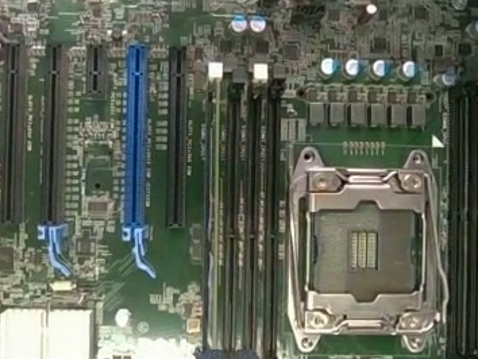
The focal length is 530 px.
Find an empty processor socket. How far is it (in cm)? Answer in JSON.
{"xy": [366, 244], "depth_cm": 27.1}
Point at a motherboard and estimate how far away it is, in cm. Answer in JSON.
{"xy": [108, 177], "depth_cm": 27.2}
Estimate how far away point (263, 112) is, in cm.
27.2
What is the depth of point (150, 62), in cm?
27.4
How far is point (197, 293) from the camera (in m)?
0.271
